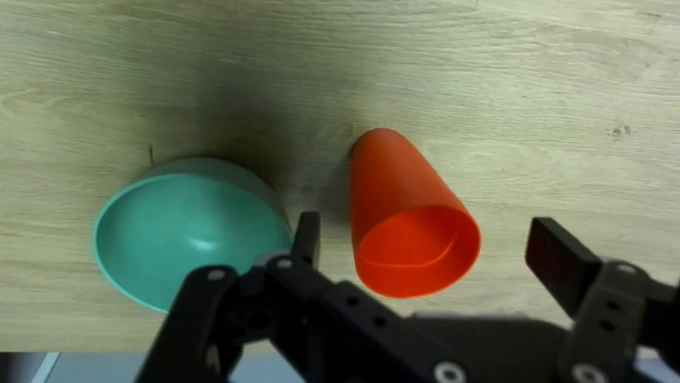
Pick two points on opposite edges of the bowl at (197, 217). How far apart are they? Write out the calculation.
Actual size ≈ 14.5 cm
Opposite edges: (101, 269), (268, 185)
Size in the image = √((268 − 101)² + (269 − 185)²) = 187 px
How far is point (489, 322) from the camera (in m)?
0.095
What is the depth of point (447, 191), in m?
0.245
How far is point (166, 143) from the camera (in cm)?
32.1
